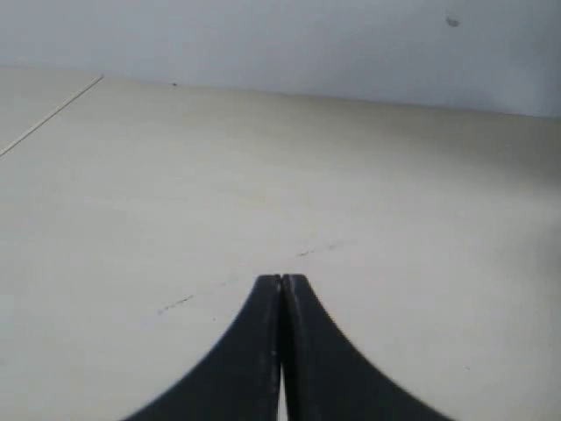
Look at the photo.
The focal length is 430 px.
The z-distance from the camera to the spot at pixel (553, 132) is 23.7 inches.
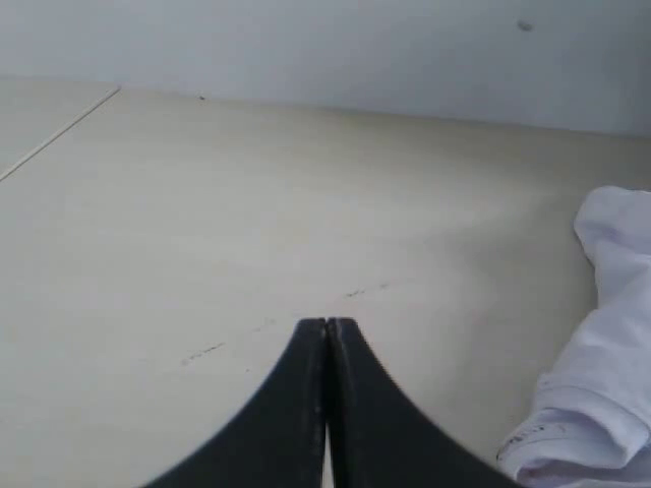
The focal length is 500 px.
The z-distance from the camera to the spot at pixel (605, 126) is 25.1 inches.
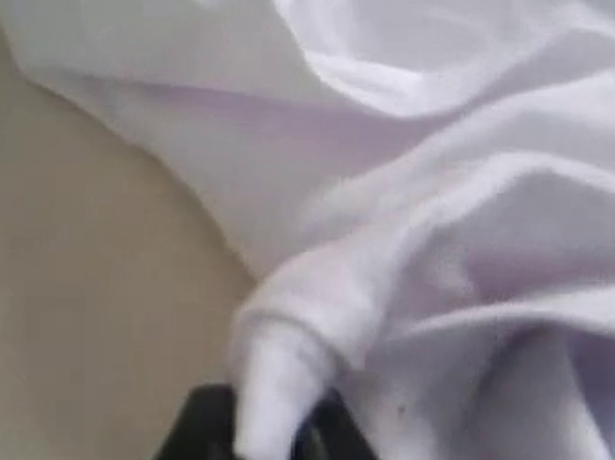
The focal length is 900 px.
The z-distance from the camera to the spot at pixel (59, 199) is 9.6 inches.
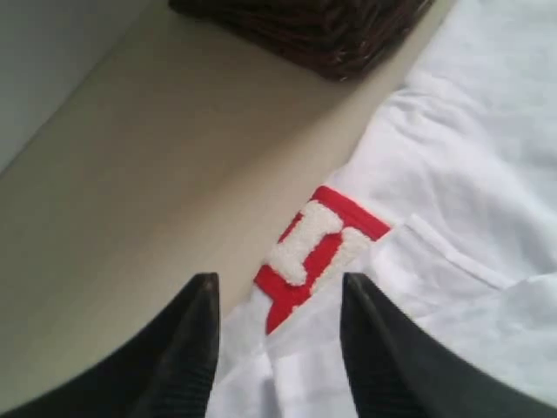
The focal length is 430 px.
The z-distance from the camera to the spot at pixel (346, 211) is 10.6 inches.
